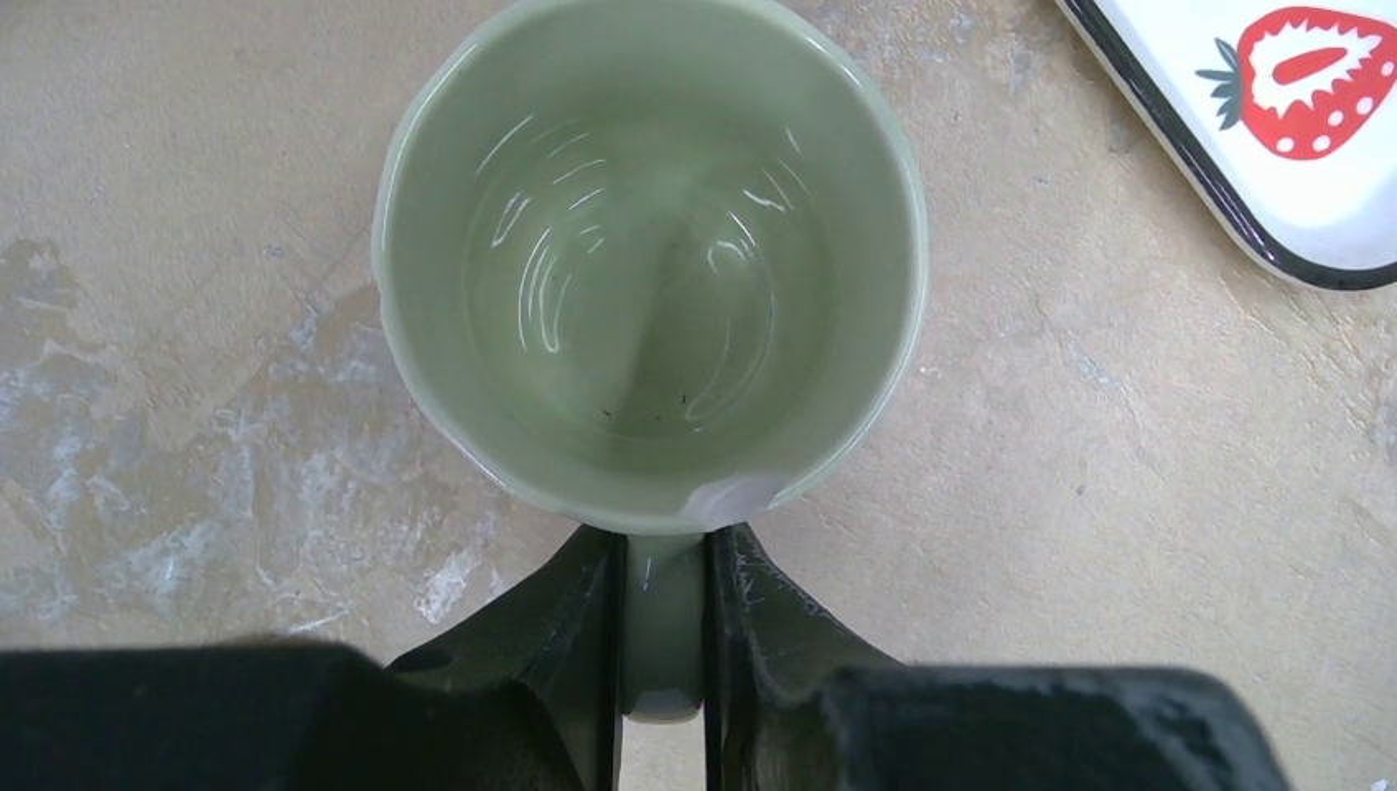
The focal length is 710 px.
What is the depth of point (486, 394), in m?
0.127
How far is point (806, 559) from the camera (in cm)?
20.1
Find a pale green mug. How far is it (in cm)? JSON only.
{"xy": [653, 215], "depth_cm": 15.7}
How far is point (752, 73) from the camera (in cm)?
12.1
